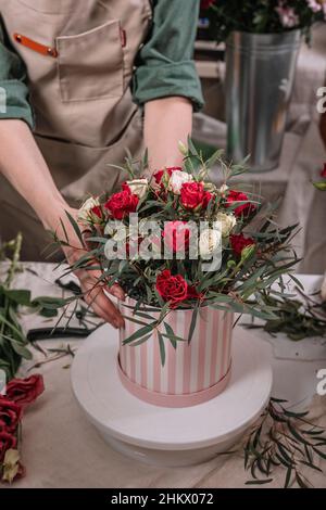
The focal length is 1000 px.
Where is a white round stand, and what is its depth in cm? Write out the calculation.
Location: (170, 422)
Edge pixels: (78, 400), (263, 407)
Apparent span = sqrt((263 - 78)^2 + (407 - 400)^2) = 185 px
Real span ≈ 25.8 cm
Distance = focal length * real span / apparent span = 1000 * 25.8 / 185 = 139.5 cm
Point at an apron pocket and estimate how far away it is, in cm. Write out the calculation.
Location: (91, 64)
Edge pixels: (75, 100), (110, 21)
Apparent span = sqrt((110 - 75)^2 + (100 - 21)^2) = 86 px
Real span ≈ 15.9 cm
Distance = focal length * real span / apparent span = 1000 * 15.9 / 86 = 184.9 cm
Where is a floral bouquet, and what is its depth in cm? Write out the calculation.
Location: (184, 268)
Edge pixels: (179, 392), (190, 140)
Apparent span = sqrt((190 - 179)^2 + (392 - 140)^2) = 252 px
Real span ≈ 33.8 cm
Distance = focal length * real span / apparent span = 1000 * 33.8 / 252 = 134.1 cm
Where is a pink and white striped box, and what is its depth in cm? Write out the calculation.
Location: (180, 361)
Edge pixels: (120, 375), (230, 343)
Apparent span = sqrt((230 - 120)^2 + (375 - 343)^2) = 115 px
Real span ≈ 16.2 cm
Distance = focal length * real span / apparent span = 1000 * 16.2 / 115 = 140.9 cm
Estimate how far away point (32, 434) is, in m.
1.452
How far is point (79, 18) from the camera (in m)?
1.780
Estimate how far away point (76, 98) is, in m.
1.853
